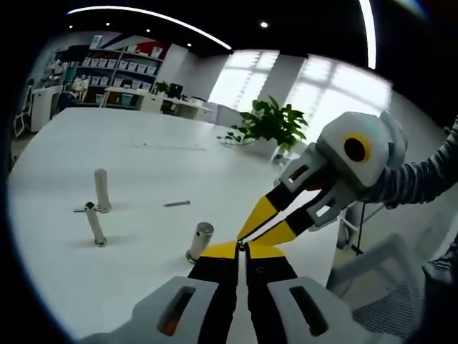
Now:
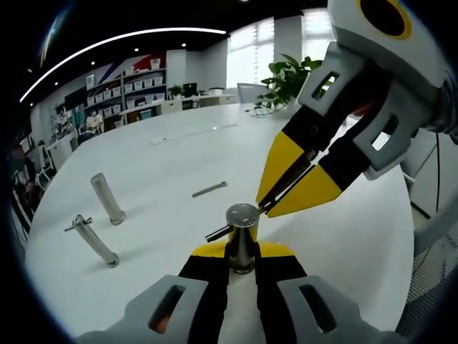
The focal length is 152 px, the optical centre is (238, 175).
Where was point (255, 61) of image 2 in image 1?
[244, 86]
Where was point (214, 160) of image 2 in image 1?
[183, 180]
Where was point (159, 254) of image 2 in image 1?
[140, 243]
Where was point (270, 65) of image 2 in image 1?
[253, 101]
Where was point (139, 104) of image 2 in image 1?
[124, 85]
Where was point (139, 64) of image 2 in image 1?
[142, 46]
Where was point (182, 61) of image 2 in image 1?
[180, 60]
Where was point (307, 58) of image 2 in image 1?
[289, 105]
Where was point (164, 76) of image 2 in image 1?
[158, 67]
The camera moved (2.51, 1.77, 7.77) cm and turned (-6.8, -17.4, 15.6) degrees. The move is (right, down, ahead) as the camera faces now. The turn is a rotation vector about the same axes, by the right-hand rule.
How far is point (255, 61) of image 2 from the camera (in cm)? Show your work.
Same point in image 1: (244, 86)
Lens distortion: too large to triangulate
Depth by eye: about 275.2 cm
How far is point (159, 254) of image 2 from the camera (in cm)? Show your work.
Same point in image 1: (140, 243)
Lens distortion: too large to triangulate
Depth by eye: about 12.0 cm
